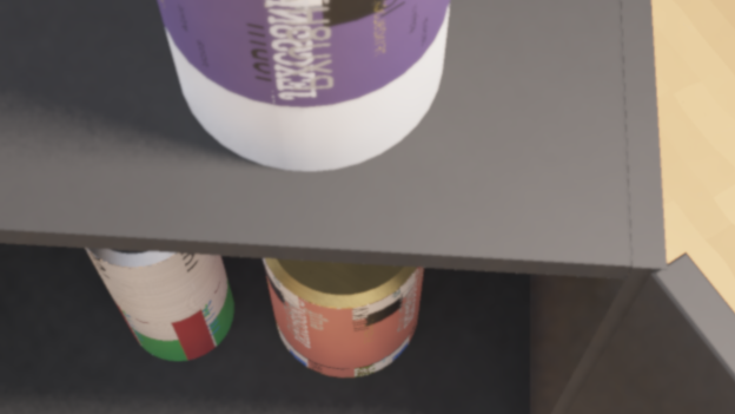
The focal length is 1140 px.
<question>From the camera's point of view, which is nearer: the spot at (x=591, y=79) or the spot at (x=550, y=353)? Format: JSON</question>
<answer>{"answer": "spot at (x=591, y=79)"}</answer>
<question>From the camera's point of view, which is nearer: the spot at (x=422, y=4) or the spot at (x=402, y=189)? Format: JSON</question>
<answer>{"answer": "spot at (x=422, y=4)"}</answer>
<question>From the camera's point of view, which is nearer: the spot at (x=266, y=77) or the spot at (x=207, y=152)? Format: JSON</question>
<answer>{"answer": "spot at (x=266, y=77)"}</answer>
